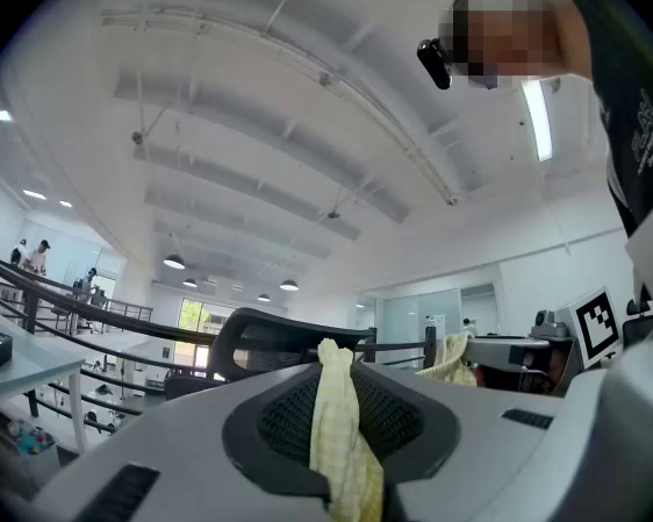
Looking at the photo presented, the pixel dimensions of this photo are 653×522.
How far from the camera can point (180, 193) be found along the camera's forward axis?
3.399 meters

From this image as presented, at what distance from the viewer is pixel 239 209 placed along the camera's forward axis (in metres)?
4.072

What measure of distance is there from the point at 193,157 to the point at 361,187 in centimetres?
318.1

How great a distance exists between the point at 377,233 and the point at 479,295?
334.0 centimetres

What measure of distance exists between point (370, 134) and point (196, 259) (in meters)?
6.679

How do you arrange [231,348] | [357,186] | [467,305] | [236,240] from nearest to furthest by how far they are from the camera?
[231,348] → [357,186] → [467,305] → [236,240]

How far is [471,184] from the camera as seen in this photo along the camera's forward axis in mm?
2416

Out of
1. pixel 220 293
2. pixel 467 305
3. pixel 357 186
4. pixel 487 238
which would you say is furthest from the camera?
pixel 220 293

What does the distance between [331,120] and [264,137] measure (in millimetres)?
1007

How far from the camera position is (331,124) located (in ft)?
7.024

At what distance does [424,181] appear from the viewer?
2.771 m

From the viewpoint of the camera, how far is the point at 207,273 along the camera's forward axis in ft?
19.929

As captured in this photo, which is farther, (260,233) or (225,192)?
(260,233)

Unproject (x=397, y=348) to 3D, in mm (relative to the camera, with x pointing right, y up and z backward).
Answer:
(908, -1105, -1969)

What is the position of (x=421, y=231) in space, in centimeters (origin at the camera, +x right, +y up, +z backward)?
(194.3, 62.6, -333.9)

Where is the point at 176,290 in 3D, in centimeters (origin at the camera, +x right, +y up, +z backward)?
(-587.4, -101.7, -564.5)

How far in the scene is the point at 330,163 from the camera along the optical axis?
278.3 cm

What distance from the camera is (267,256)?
232.34 inches

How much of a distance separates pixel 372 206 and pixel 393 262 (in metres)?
1.327

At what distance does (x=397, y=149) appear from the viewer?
7.183 ft

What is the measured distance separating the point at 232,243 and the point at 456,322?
6.865m

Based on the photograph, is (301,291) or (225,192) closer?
(225,192)

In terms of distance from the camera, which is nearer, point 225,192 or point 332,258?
point 225,192
